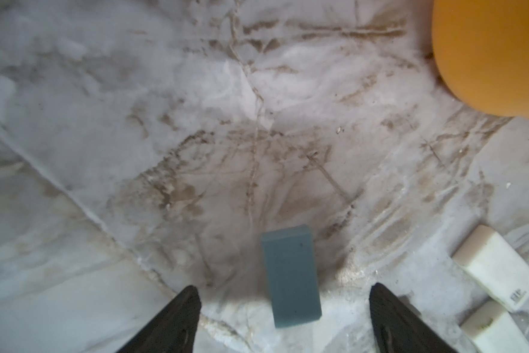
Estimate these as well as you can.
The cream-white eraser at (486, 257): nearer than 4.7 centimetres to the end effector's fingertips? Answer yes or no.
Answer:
no
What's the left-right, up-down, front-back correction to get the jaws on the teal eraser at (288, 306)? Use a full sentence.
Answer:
The three-part move needed to put the fingertips on the teal eraser at (288, 306) is 0.2 centimetres right, 0.6 centimetres down and 0.1 centimetres back.
